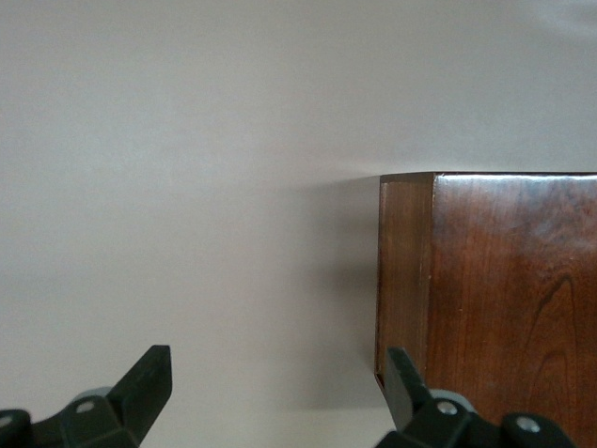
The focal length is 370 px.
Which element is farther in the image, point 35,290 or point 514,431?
point 35,290

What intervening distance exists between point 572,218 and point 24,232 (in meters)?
0.757

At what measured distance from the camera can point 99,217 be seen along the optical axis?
57.9cm

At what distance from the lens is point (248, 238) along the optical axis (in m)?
0.593

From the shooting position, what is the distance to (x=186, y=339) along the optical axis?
60.5 cm

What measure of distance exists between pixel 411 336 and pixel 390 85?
0.382 m

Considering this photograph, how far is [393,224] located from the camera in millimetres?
530

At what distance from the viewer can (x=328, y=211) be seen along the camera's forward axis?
594 mm

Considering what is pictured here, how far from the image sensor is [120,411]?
0.376ft

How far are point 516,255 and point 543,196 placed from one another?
7.0 cm

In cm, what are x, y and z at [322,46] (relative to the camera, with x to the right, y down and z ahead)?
(3.8, -27.6, 56.7)

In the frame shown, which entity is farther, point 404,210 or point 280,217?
point 280,217

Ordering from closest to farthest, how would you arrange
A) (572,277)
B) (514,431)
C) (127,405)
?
1. (514,431)
2. (127,405)
3. (572,277)

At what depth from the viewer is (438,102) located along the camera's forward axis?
58.4 centimetres

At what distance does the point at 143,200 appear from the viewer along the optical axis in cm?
58.0

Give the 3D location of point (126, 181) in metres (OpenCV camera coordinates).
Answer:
(-0.272, -0.067, 0.576)

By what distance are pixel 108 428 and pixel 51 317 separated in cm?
61.5

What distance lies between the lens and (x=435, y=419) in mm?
103

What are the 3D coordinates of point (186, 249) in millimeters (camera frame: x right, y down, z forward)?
(-181, 41, 590)

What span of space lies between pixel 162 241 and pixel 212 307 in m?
0.135

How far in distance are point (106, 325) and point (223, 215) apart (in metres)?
0.266

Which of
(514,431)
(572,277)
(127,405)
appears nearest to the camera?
(514,431)
